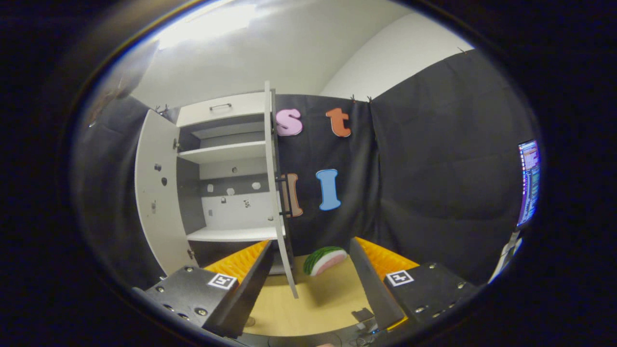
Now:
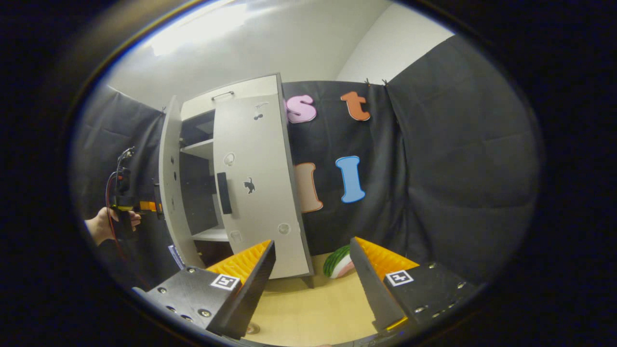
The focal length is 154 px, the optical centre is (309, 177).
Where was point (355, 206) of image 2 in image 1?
[331, 213]
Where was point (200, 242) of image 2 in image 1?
[193, 242]
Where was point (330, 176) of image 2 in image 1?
[311, 186]
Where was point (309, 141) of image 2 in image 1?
[294, 153]
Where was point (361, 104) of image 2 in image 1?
[344, 120]
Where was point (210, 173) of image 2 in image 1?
[200, 177]
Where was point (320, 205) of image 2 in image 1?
[300, 212]
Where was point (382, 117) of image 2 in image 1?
[361, 134]
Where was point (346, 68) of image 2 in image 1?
[333, 82]
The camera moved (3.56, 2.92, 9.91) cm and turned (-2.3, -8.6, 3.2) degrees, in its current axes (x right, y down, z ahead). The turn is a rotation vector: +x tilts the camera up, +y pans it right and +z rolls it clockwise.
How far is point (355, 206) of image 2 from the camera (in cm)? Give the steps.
In image 1: (331, 213)
Lens distortion: too large to triangulate
Depth by eye ≈ 89.1 cm
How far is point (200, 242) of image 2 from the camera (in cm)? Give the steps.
In image 1: (193, 242)
Lens distortion: too large to triangulate
Depth by eye ≈ 52.1 cm
